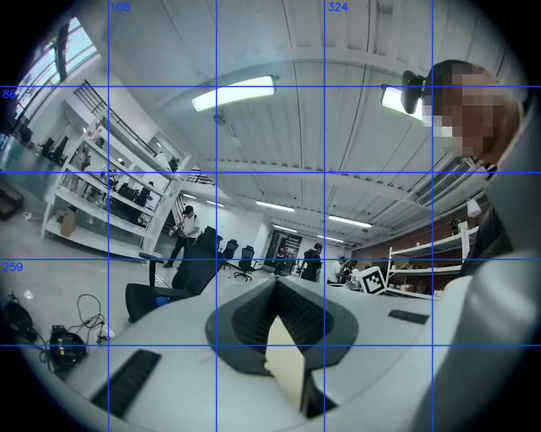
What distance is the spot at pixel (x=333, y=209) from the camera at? Close to 361 cm.
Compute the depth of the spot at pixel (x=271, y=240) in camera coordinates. Roughly 509 cm from the viewpoint.
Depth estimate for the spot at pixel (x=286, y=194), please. It's about 379 cm away.
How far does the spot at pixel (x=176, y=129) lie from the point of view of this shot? Estimated at 218 cm.
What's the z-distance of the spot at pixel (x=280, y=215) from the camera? That's 513 cm.
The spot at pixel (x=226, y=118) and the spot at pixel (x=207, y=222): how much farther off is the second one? Looks like 351 cm.
